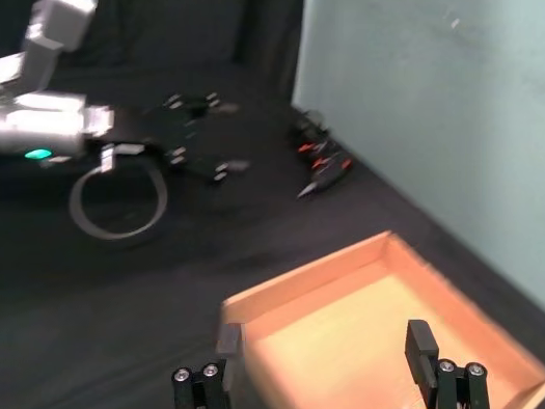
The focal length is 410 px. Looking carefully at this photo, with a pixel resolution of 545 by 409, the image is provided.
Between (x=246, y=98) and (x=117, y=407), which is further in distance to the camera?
(x=246, y=98)

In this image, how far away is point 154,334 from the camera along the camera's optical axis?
356mm

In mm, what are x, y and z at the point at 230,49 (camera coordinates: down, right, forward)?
(-350, -93, 915)

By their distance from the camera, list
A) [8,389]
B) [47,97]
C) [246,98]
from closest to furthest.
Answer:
[8,389] < [47,97] < [246,98]

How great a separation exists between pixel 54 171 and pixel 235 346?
0.435 metres

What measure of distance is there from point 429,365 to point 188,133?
321mm

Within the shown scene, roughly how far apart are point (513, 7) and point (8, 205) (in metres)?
0.774

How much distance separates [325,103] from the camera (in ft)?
3.627

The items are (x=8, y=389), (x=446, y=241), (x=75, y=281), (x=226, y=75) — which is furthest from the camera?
(x=226, y=75)

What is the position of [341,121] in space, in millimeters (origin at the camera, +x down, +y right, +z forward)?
(-219, 182, 1072)

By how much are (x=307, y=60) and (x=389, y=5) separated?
319mm

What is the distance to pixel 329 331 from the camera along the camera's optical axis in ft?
1.255

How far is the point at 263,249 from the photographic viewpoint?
45.5 centimetres

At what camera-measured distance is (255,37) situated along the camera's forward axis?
3.313 feet

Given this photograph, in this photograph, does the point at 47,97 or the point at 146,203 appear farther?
the point at 146,203

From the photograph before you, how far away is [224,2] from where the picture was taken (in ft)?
2.823

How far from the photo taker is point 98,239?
42.8 cm

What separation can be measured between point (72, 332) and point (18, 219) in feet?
0.513

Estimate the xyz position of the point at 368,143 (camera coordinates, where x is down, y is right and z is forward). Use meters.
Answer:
(-0.151, 0.238, 1.003)

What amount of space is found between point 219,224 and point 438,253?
0.876ft

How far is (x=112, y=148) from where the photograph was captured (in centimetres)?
37.3

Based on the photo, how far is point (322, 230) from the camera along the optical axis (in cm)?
49.4

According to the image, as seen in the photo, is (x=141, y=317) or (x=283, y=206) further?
(x=283, y=206)
